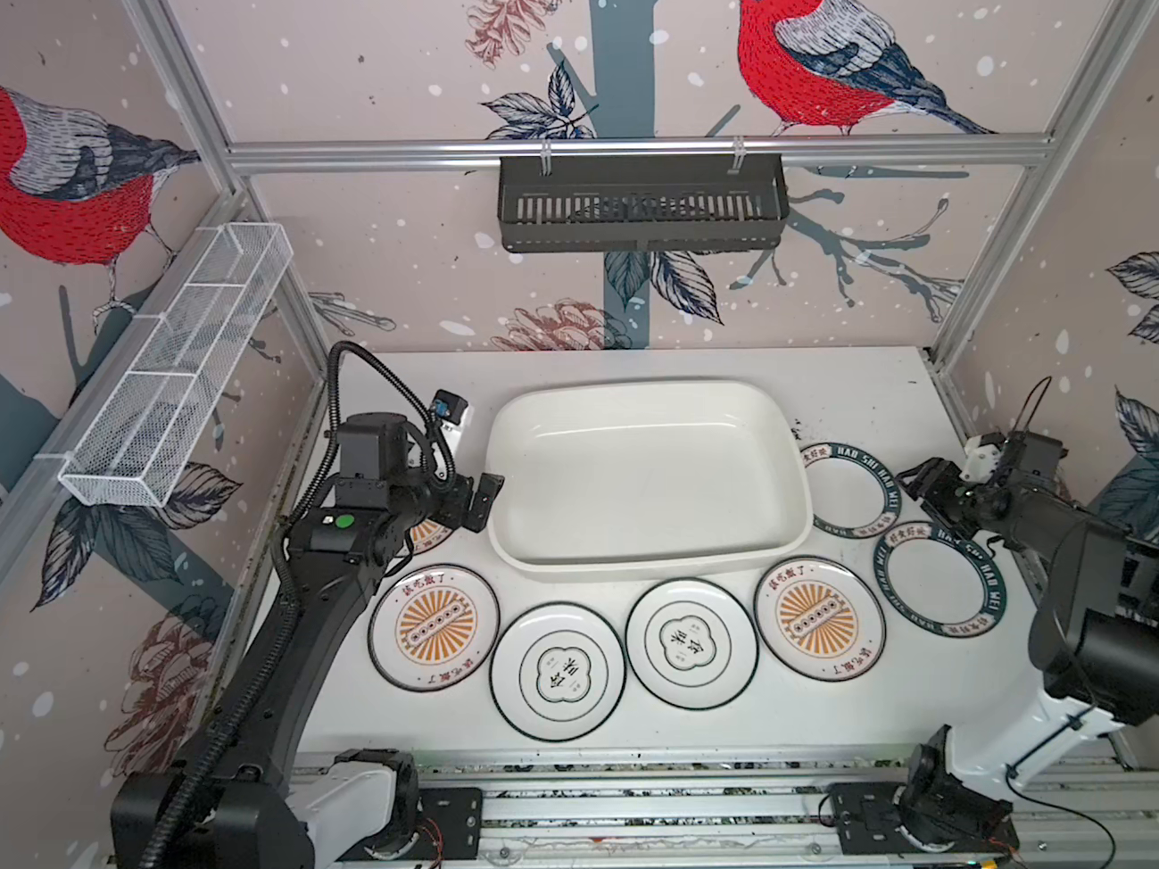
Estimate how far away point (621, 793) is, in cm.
78.3
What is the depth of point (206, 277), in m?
0.87
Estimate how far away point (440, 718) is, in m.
0.82
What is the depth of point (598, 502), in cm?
102.1
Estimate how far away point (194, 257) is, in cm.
86.6
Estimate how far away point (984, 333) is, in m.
1.18
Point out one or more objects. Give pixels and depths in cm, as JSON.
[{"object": "aluminium front rail", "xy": [715, 812], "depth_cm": 76.5}, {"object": "black hanging wire basket", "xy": [546, 203], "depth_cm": 95.4}]
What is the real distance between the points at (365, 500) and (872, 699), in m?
0.68
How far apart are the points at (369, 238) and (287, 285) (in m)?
0.17
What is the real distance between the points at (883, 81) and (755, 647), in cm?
79.5
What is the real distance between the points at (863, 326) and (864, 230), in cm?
20.5
